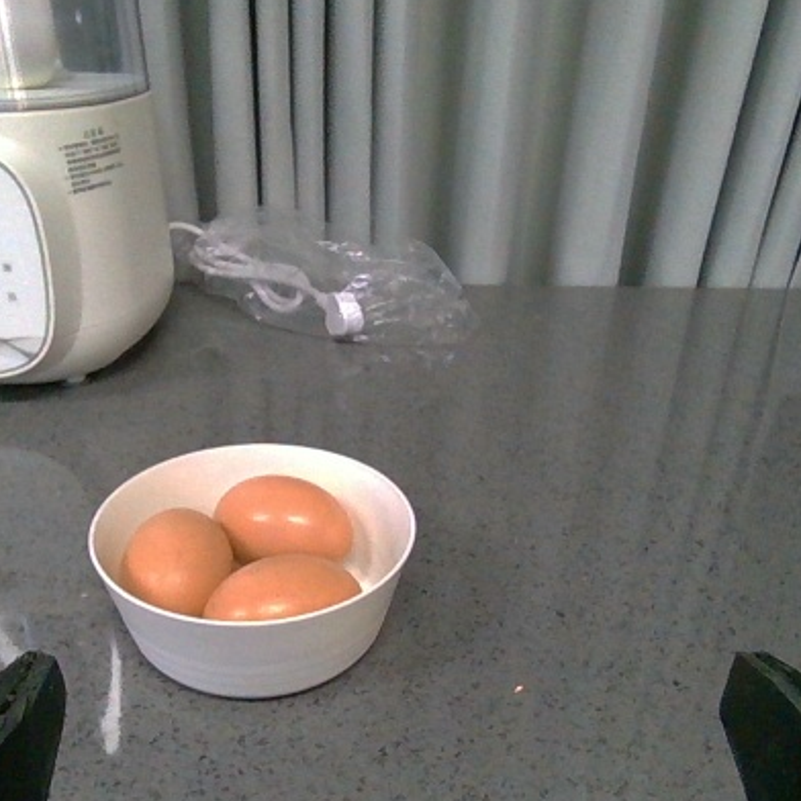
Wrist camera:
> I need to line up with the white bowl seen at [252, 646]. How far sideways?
27 mm left
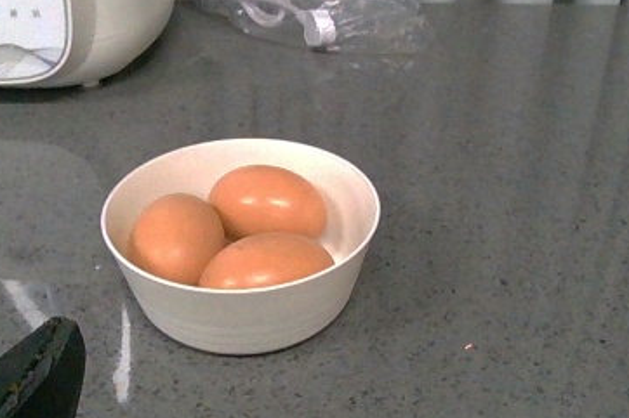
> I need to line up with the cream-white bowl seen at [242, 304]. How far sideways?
28 mm left
